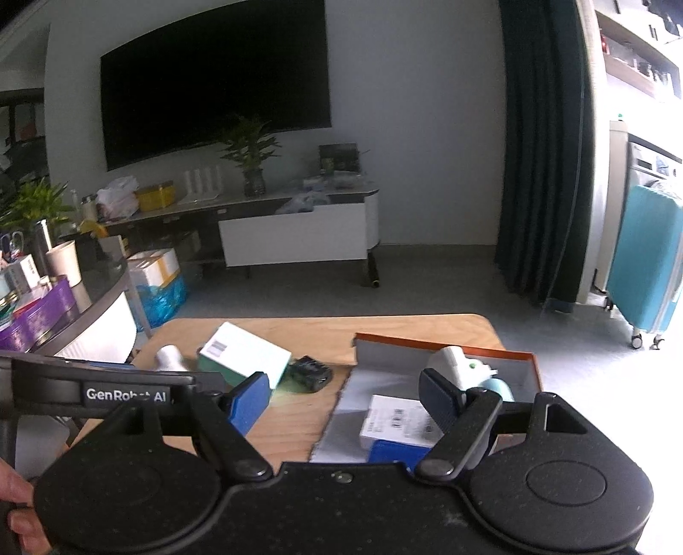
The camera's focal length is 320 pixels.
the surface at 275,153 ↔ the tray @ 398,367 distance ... 1.37 meters
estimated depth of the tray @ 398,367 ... 0.37 meters
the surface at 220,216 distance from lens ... 1.24 meters
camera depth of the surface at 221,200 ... 1.31 meters
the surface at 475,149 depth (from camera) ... 1.32 meters
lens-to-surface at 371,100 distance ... 1.27 meters
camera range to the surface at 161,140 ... 1.32 meters
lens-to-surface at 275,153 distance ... 1.41 meters
